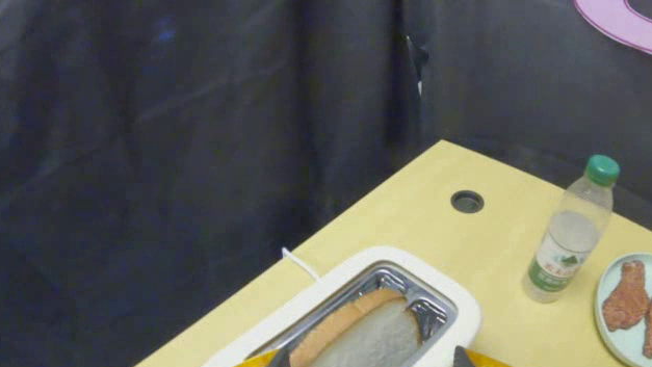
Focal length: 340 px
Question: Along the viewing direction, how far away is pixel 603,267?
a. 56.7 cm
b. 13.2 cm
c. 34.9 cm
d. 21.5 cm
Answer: c

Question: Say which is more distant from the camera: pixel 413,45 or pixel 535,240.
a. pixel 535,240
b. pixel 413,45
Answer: b

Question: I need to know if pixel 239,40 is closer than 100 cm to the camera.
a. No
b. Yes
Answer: b

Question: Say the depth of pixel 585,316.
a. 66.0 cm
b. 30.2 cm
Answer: b

